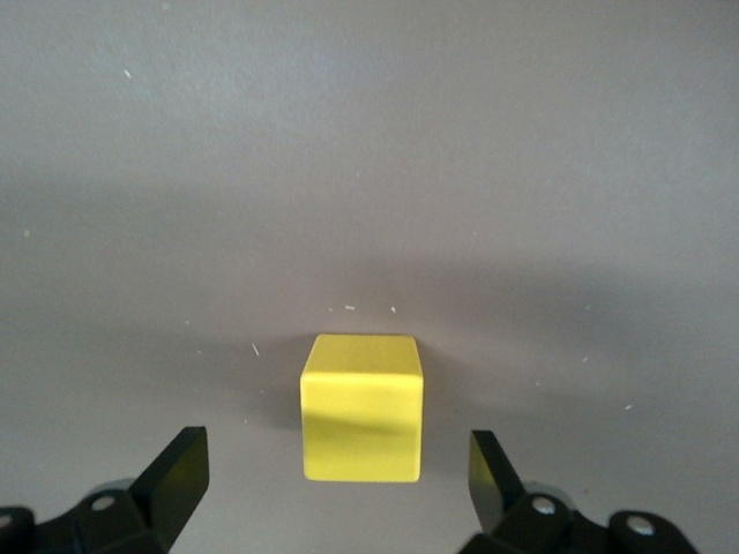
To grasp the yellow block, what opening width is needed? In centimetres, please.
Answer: Just about 5.0 cm.
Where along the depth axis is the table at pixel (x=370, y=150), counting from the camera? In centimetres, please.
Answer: Around 20.5 cm.
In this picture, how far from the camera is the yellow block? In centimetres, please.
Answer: 17.9 cm, roughly.
